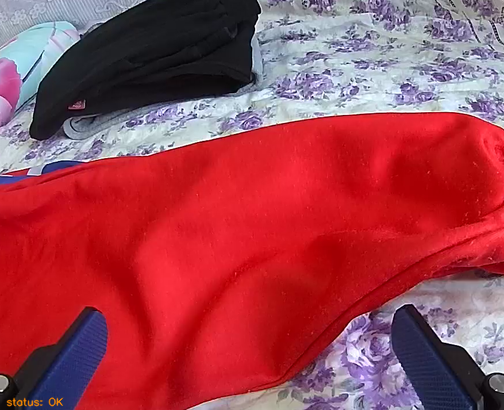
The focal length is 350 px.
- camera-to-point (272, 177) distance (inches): 6.8
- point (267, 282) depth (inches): 6.0
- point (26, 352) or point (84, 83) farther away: point (84, 83)
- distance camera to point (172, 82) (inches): 13.6
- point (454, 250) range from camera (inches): 4.0
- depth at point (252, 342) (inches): 5.5
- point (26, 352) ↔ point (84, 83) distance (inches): 11.5
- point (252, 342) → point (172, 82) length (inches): 11.3
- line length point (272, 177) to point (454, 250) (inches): 3.7
